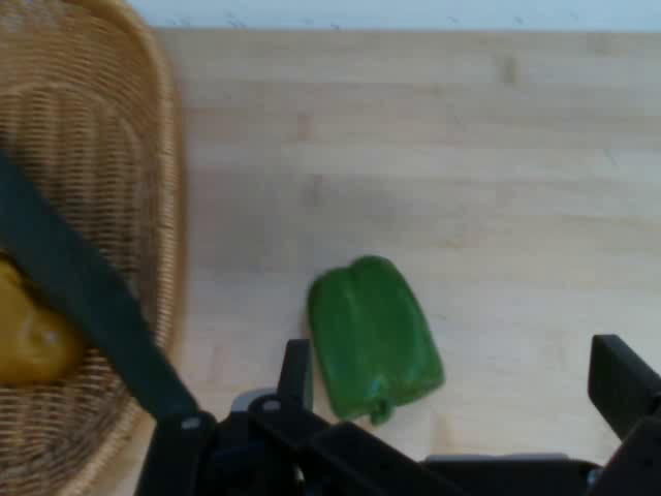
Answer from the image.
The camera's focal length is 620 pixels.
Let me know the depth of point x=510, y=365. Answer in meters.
Roughly 0.374 m

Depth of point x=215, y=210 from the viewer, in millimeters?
Roughly 431 mm

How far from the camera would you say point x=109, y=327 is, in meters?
Roughly 0.328 m

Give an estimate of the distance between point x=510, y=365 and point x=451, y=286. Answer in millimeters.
Roughly 59 mm

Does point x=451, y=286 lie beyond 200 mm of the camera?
Yes

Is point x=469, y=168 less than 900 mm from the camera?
Yes

